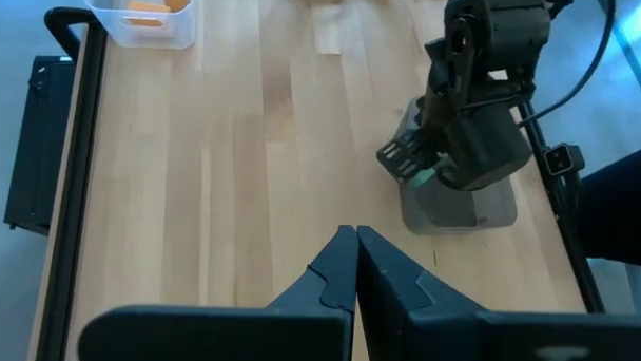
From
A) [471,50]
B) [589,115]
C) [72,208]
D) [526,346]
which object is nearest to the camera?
[526,346]

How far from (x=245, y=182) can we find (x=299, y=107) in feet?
0.514

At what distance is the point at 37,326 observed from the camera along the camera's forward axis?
0.392 metres

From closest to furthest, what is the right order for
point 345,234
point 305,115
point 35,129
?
point 345,234 → point 305,115 → point 35,129

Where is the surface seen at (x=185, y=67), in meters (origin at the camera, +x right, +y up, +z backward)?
(-0.221, 0.185, -0.557)

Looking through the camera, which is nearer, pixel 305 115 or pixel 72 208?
pixel 72 208

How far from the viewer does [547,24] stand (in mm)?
278

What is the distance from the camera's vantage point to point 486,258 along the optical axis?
52.1 centimetres

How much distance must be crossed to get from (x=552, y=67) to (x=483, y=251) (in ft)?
6.123

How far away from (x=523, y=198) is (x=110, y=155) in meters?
0.652

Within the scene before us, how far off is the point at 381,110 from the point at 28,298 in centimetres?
129.7

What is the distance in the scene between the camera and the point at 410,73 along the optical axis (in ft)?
2.057

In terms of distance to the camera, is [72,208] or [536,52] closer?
[536,52]

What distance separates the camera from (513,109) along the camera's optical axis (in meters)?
0.632

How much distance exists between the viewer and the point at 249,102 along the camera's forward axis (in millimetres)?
552

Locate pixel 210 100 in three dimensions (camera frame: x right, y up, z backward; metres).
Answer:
(-0.175, 0.126, -0.542)

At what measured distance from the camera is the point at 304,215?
49.9 centimetres

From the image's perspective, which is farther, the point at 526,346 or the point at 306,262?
the point at 306,262

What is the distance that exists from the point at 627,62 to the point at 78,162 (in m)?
2.732

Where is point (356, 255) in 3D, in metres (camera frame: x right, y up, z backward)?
(0.009, -0.018, -0.083)

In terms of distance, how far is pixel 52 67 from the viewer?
0.900 m

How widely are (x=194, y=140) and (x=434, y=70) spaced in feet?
1.162

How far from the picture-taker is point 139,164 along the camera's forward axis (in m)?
0.488
